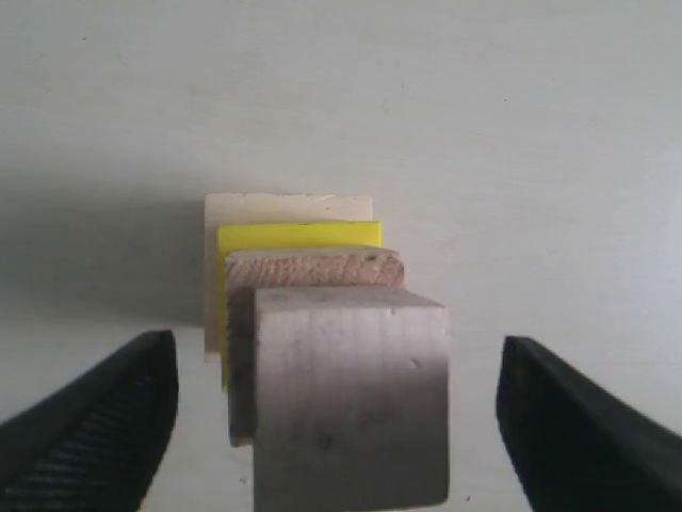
1. So how far away from us is the spot at pixel (47, 314) in this picture, in centimetres? Tell me briefly.
I'd estimate 30 centimetres.
2. Is the spot at pixel (412, 394) located more distant from the camera compared to the spot at pixel (180, 152)?
No
3. Does the camera see the spot at pixel (108, 481) from a shorter distance than the spot at pixel (165, 127)?
Yes
4. Measure the spot at pixel (108, 481) to the spot at pixel (47, 314), straight line. Measure in centimetres. Tell me briefly.
Just about 25 centimetres.
5. From the camera, how far is the spot at pixel (471, 194), in centimetres? Tell me briefly.
Its depth is about 34 centimetres.
6. How far does the camera sit from the spot at pixel (563, 64), in centimetres? Tell me briefly.
Maybe 35 centimetres.
